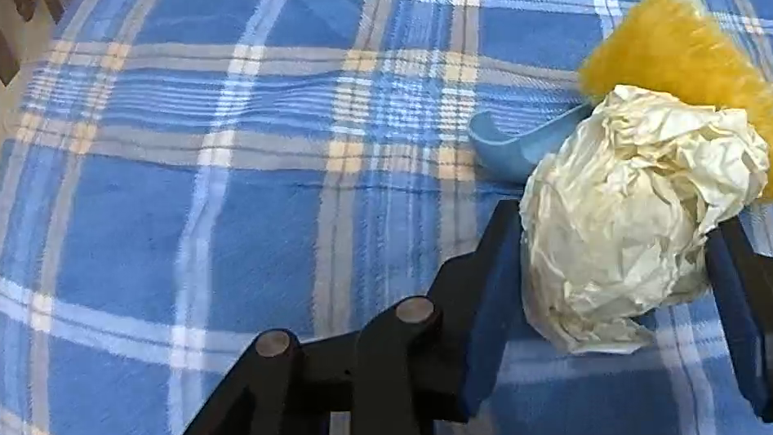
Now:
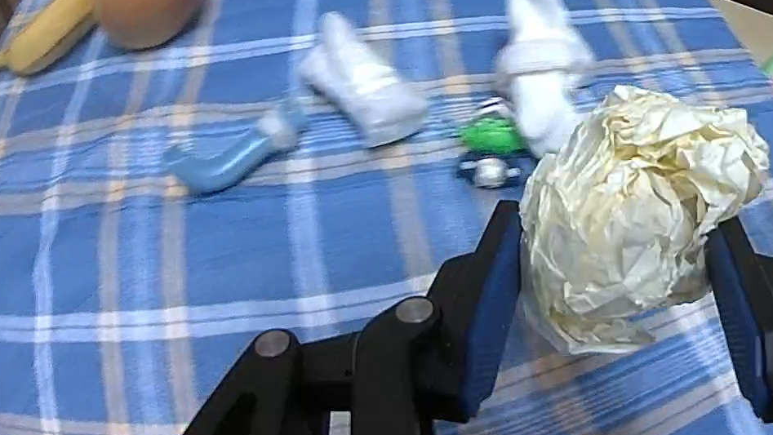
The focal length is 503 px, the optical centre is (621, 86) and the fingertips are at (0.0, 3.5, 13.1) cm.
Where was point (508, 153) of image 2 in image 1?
out of view
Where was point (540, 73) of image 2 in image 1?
out of view
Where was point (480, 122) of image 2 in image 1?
out of view
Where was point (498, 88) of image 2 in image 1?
out of view
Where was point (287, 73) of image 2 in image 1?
[600, 42]
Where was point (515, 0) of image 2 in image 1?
out of view
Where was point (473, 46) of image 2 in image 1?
out of view
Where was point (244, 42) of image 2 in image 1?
out of view
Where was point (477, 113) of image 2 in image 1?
out of view
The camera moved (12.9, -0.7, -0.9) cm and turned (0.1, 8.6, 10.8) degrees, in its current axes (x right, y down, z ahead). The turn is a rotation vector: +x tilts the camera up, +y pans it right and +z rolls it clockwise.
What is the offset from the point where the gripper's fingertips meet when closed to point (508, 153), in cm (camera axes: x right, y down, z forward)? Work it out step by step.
Match in image 1: out of view, so can't triangulate
Estimated depth ≈ 22.5 cm
Right of the camera = (x - centre x) × depth / focal length = (508 - 621) × 22.5 / 503 = -5.1 cm
Down from the camera = (y - centre y) × depth / focal length = (153 - 86) × 22.5 / 503 = 3.0 cm
From the fingertips = (right, down, depth) - fingertips = (-5.1, 3.0, 22.5) - (0.0, 3.5, 13.1) = (-5.1, -0.5, 9.4) cm
Between the fingers? no
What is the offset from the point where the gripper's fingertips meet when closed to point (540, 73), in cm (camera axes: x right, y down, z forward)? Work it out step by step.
Match in image 1: out of view, so can't triangulate
Estimated depth ≈ 23.4 cm
Right of the camera = (x - centre x) × depth / focal length = (540 - 621) × 23.4 / 503 = -3.8 cm
Down from the camera = (y - centre y) × depth / focal length = (73 - 86) × 23.4 / 503 = -0.6 cm
From the fingertips = (right, down, depth) - fingertips = (-3.8, -0.6, 23.4) - (0.0, 3.5, 13.1) = (-3.8, -4.1, 10.3) cm
Between the fingers? no
